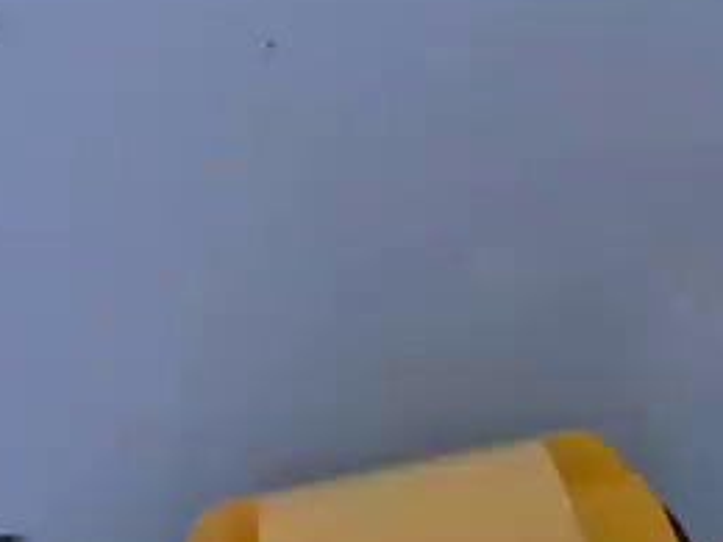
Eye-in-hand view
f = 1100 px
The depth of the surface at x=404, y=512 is 10.9cm.
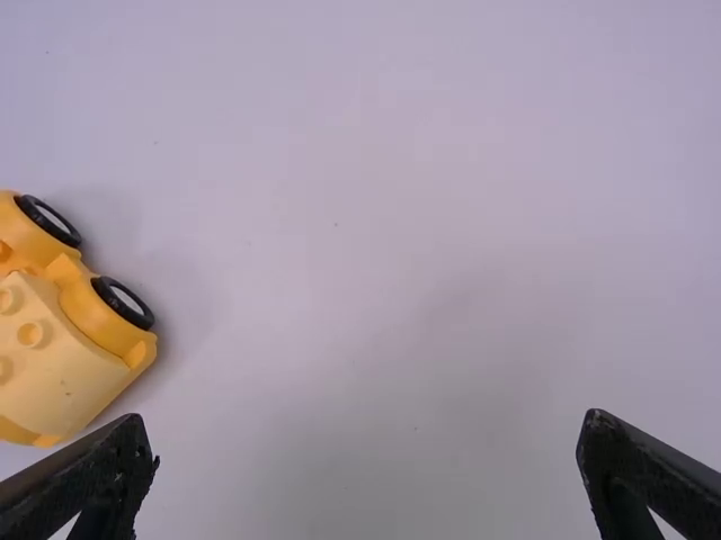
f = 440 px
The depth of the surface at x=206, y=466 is 17.0cm.
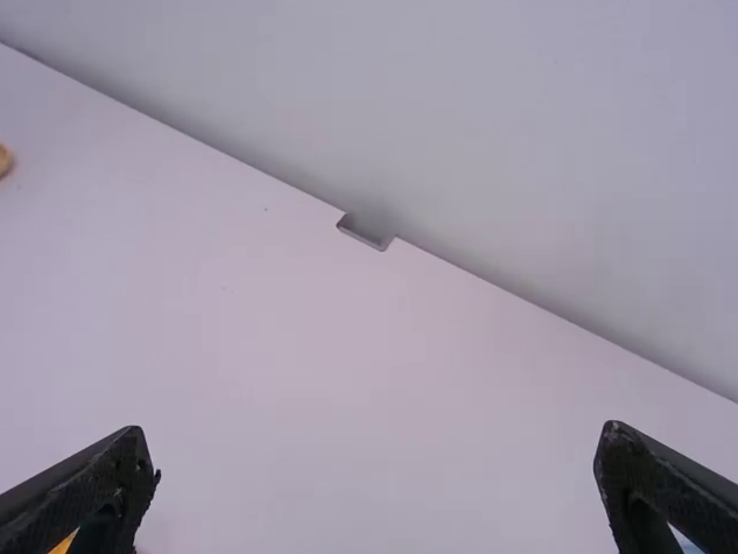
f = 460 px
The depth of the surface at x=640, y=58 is 34.7cm.
